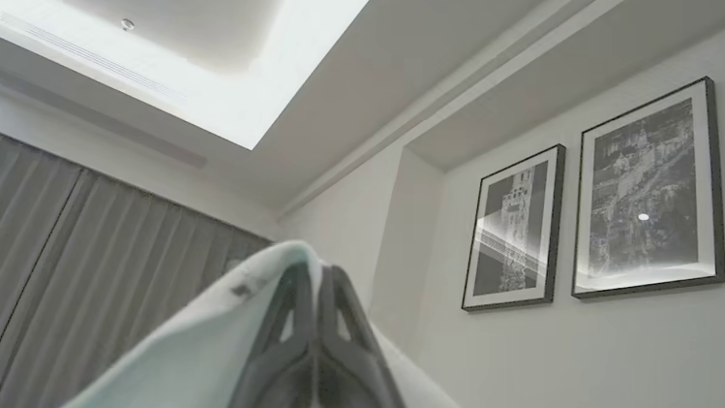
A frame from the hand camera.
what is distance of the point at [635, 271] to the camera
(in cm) ~127.2 cm.
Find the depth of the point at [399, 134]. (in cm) ~236.5 cm.
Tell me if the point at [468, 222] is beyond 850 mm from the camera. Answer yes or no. Yes.
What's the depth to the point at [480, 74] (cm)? ~194.7 cm.
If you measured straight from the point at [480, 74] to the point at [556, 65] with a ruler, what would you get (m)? ~0.325 m.
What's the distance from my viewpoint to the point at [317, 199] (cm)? ~302.4 cm.
